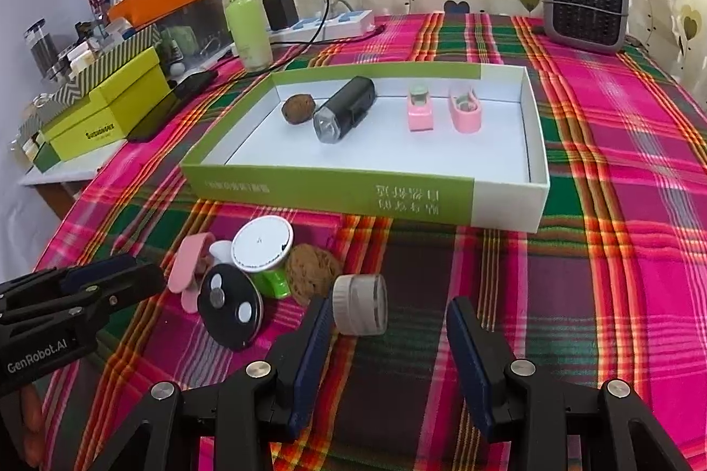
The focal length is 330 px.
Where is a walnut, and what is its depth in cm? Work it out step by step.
Location: (299, 109)
Opposite edges: (284, 118), (314, 99)
Size in the image = √((314 - 284)² + (118 - 99)²) = 36 px
Actual size ≈ 3.0 cm
Distance = focal length · actual size / size in the image = 330 · 3.0 / 36 = 27.5 cm
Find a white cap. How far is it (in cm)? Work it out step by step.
Location: (361, 305)
Opposite edges: (358, 274), (358, 337)
Size in the image = 337 - 274 = 63 px
Actual size ≈ 2.7 cm
Distance = focal length · actual size / size in the image = 330 · 2.7 / 63 = 14.1 cm
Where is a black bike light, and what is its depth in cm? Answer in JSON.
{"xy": [346, 117], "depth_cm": 24.4}
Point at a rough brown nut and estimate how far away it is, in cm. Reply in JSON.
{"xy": [311, 273], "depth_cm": 14.4}
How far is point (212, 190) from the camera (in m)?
0.217
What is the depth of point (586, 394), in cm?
6.4
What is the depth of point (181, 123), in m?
0.344
